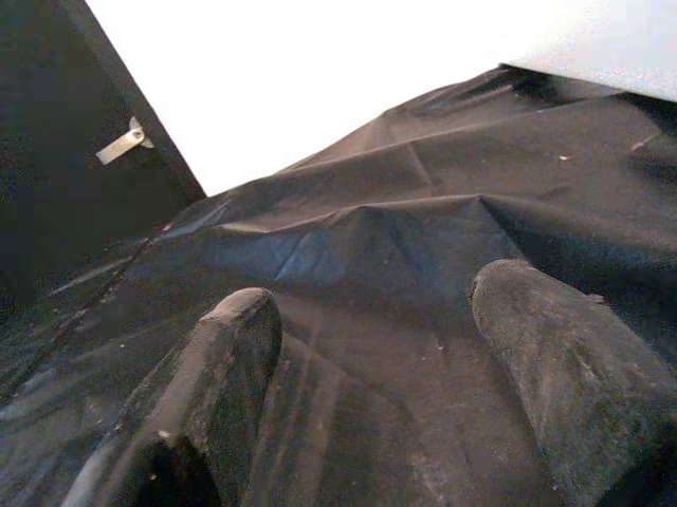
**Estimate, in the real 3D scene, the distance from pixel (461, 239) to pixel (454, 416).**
about 9.0 cm

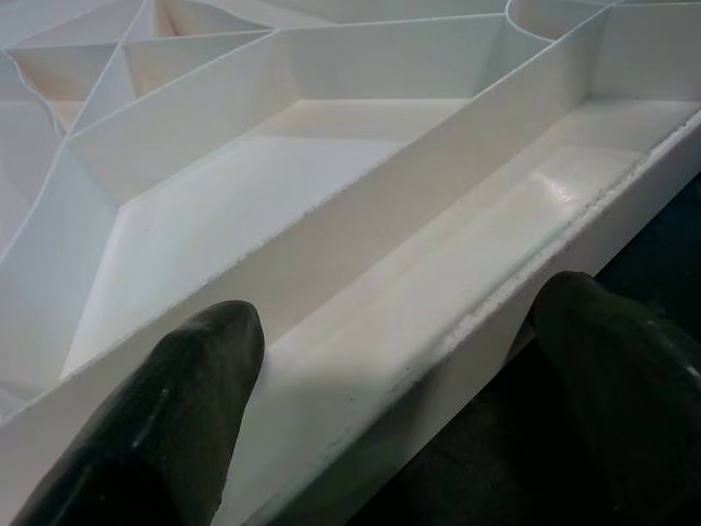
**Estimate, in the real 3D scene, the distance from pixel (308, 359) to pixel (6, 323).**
about 8.7 cm

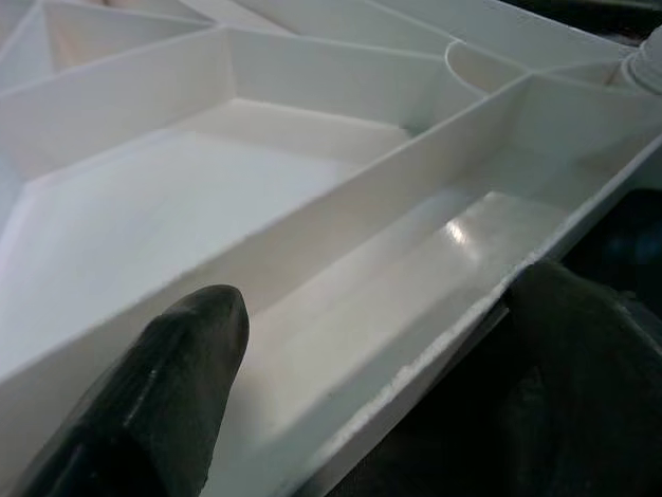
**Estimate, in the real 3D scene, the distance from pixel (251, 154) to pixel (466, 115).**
about 8.6 cm

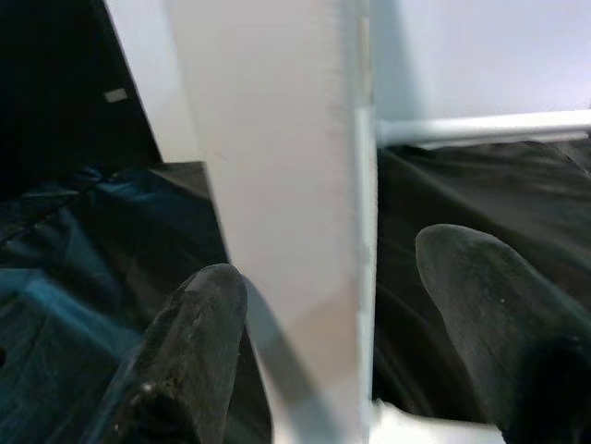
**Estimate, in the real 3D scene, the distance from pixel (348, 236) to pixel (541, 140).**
about 64.0 cm

